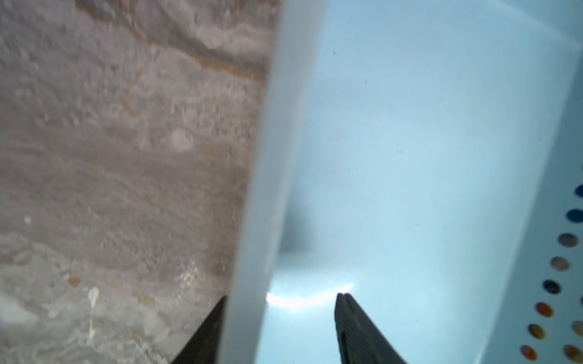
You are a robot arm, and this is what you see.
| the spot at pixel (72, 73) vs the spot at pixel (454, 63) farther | the spot at pixel (454, 63) |
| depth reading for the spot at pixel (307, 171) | 4.7 inches |
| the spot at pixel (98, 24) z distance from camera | 3.5 inches |
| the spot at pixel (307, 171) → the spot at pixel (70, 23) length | 4.8 inches |
